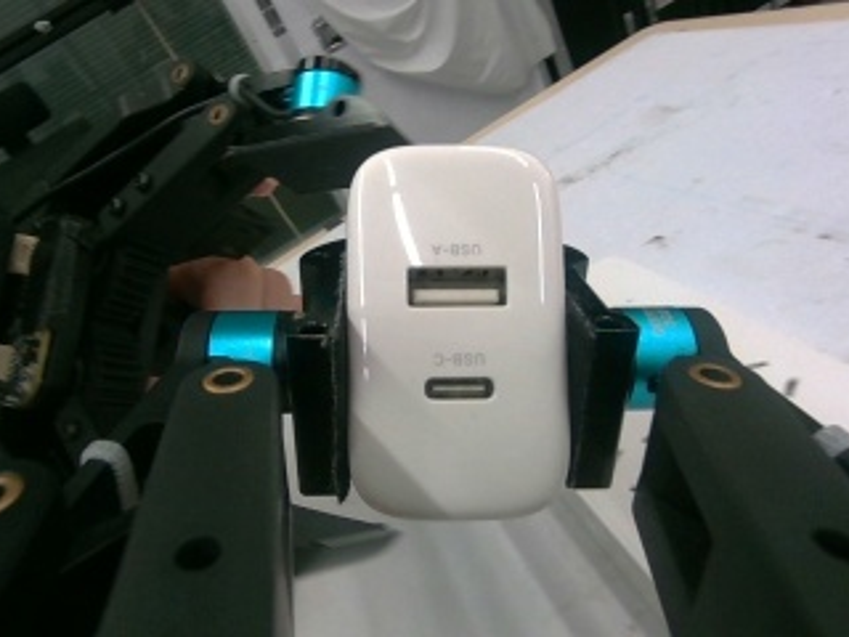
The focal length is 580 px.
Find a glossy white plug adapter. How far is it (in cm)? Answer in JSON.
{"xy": [452, 221], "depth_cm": 9.1}
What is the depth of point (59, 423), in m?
0.135
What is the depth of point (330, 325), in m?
0.086
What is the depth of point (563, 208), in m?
0.386
